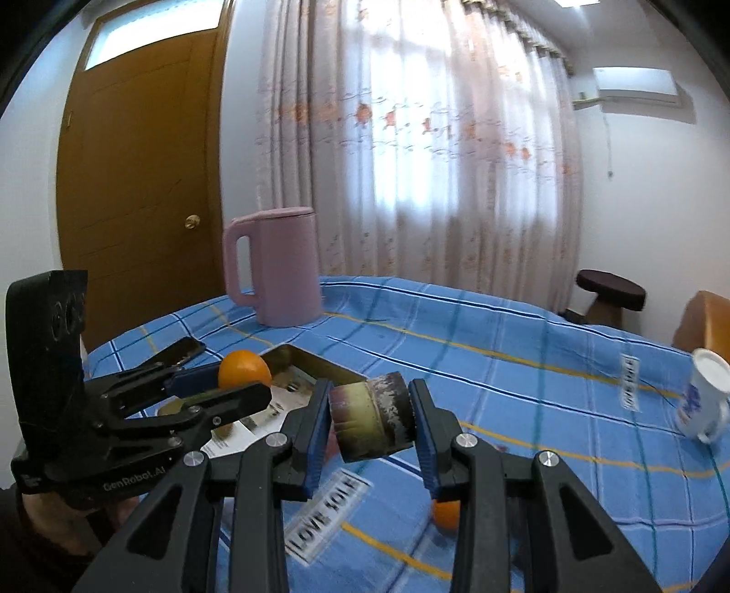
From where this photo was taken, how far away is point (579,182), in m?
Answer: Its depth is about 1.64 meters.
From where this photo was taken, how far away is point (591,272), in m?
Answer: Its depth is about 1.61 meters.
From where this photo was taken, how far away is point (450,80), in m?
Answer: Its depth is about 1.05 meters.
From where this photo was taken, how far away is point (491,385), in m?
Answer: Its depth is about 0.33 meters.
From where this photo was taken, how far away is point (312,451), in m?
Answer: Its depth is about 0.07 meters.
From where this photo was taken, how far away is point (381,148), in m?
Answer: Its depth is about 1.07 meters.
